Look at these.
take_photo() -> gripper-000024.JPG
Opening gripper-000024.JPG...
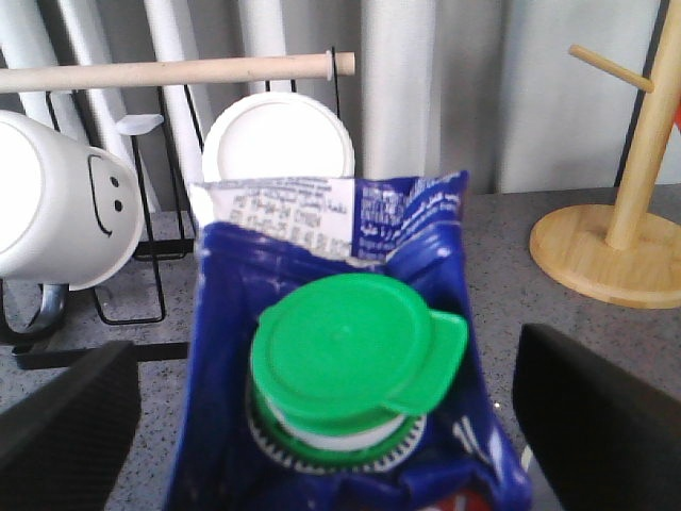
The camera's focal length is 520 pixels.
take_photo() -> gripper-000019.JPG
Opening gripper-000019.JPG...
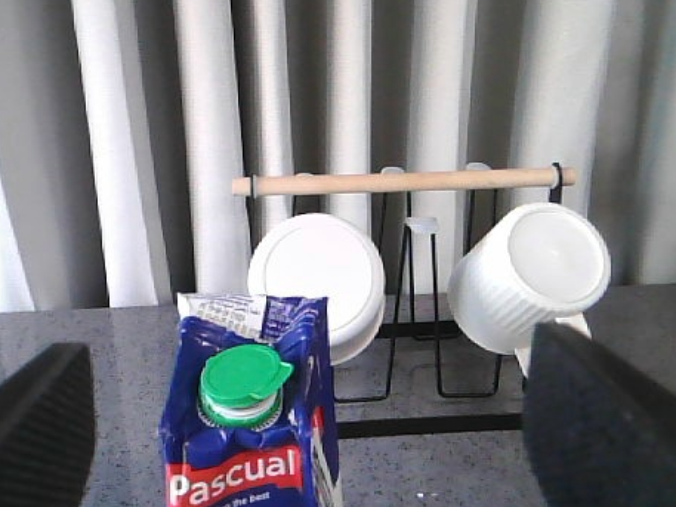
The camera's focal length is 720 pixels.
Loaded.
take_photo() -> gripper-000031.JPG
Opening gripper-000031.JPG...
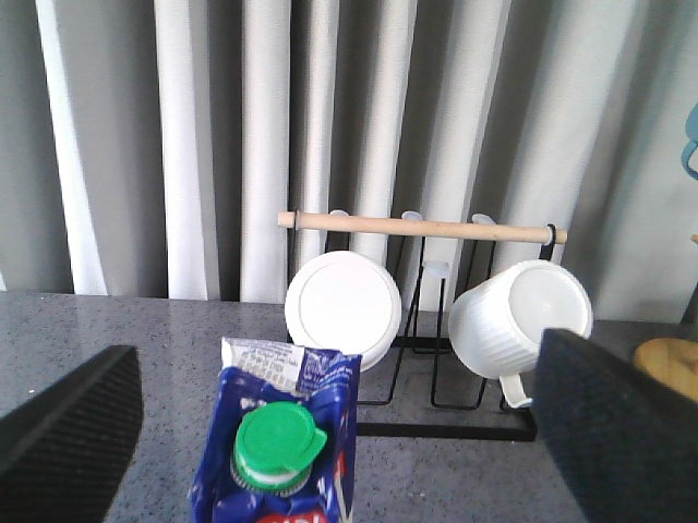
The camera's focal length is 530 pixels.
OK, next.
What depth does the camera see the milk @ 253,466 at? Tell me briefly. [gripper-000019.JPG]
About 269 millimeters from the camera.
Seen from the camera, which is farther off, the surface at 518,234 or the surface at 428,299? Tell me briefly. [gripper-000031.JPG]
The more distant is the surface at 428,299.
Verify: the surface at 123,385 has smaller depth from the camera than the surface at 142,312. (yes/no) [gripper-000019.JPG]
Yes
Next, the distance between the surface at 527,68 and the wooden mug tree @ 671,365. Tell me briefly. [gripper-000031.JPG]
~355 millimeters
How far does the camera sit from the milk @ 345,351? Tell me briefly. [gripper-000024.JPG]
The depth is 85 millimeters.
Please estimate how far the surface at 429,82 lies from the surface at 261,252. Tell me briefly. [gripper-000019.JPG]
Around 253 millimeters.
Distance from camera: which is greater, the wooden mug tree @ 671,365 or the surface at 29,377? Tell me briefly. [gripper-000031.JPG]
The wooden mug tree @ 671,365 is deeper.
